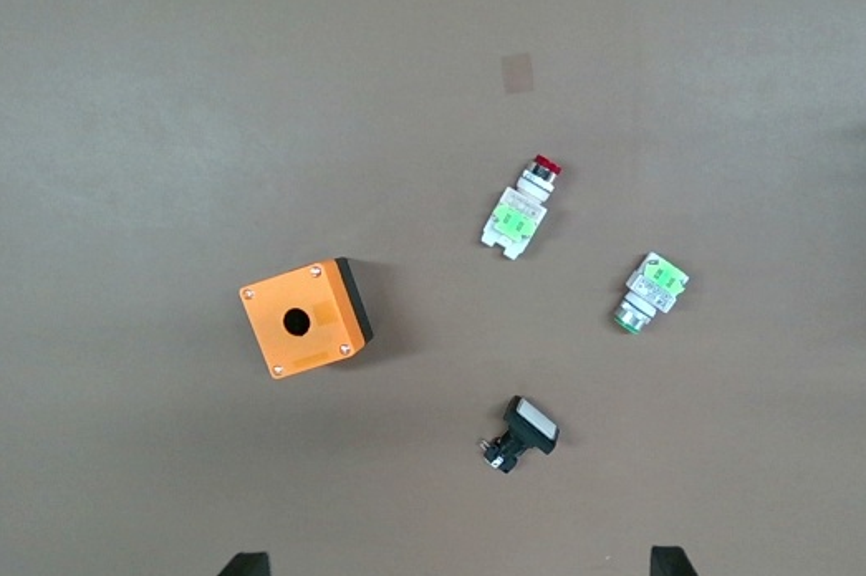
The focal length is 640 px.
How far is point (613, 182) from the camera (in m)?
0.527
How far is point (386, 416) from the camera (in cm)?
57.3
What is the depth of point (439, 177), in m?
0.532
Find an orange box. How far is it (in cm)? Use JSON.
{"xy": [307, 313], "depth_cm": 49.1}
